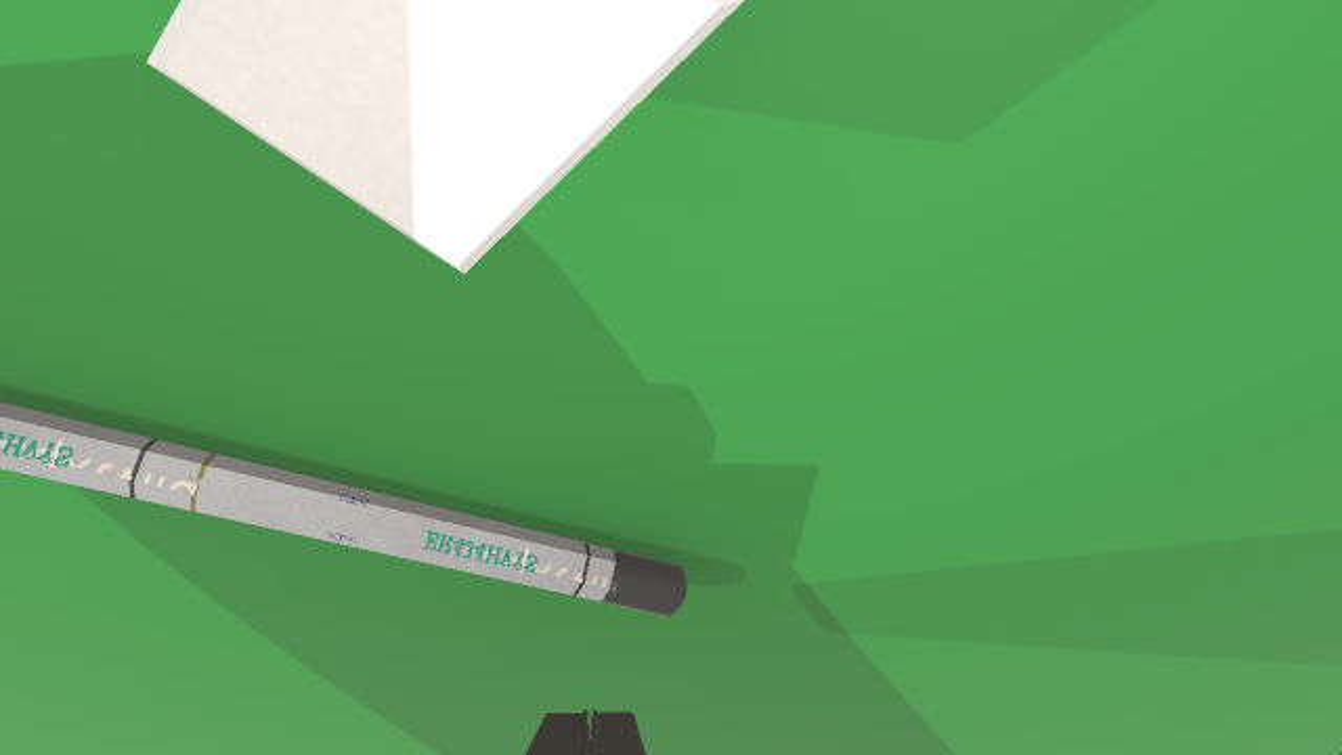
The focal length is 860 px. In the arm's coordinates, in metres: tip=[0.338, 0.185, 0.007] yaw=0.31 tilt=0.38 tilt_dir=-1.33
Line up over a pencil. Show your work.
Pencil: at (330, 510)
Where the gripper would land: (604, 578)
Gap right in the picture ≈ -0.037 m
Gap up in the picture ≈ 0.028 m
Picture right, in the arm's axes = (cos(yaw), sin(yaw)) = (cos(0.31), sin(0.31)) = (0.952, 0.305)
Picture up, in the arm's axes = (-sin(yaw), cos(yaw)) = (-0.305, 0.952)
Move = gap right × picture right + gap up × picture up = -0.037 × (0.952, 0.305) + 0.028 × (-0.305, 0.952) = (-0.044, 0.015) m
Target = tip + move = (0.338, 0.185) + (-0.044, 0.015) = (0.294, 0.200) m
Length of the move = √((-0.044)² + 0.015²) = 0.046 m
Already lined up (within 0.02 m)? 0.046 ≥ 0.02, so no
